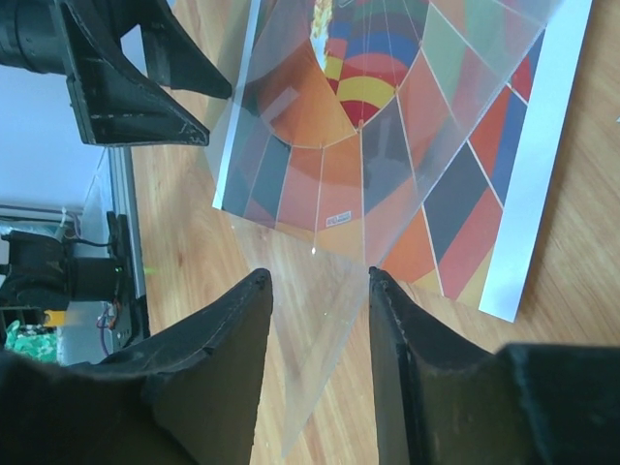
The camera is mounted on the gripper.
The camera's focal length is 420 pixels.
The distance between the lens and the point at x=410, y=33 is 22.5cm.
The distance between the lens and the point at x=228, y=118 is 39.4cm.
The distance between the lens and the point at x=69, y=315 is 92.2cm.
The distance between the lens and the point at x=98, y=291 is 57.8cm.
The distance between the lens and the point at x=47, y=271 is 52.6cm.
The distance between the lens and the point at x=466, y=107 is 19.4cm.
